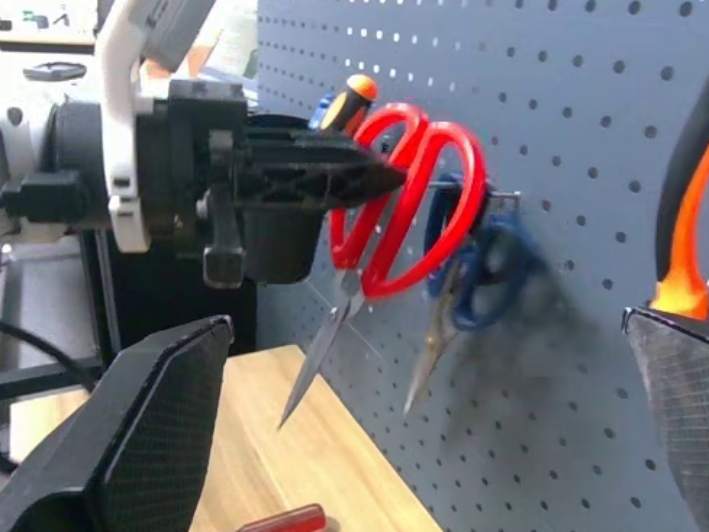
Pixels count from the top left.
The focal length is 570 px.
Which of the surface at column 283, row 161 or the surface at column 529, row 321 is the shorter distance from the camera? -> surface at column 283, row 161
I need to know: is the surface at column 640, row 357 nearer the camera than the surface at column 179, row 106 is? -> Yep
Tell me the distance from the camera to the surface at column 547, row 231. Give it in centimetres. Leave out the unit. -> 30.3
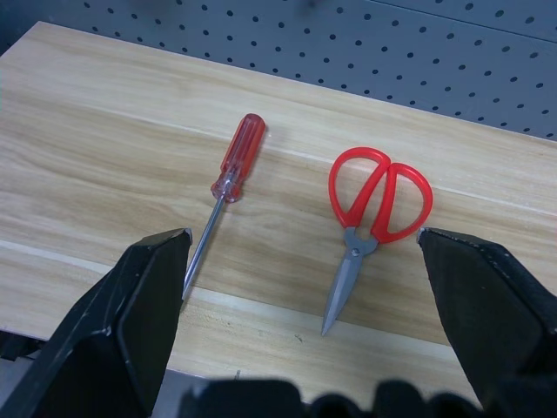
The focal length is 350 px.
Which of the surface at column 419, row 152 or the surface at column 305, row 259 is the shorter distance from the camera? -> surface at column 305, row 259
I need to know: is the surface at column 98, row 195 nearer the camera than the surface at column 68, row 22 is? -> Yep
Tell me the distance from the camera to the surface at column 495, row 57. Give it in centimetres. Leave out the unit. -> 29.4
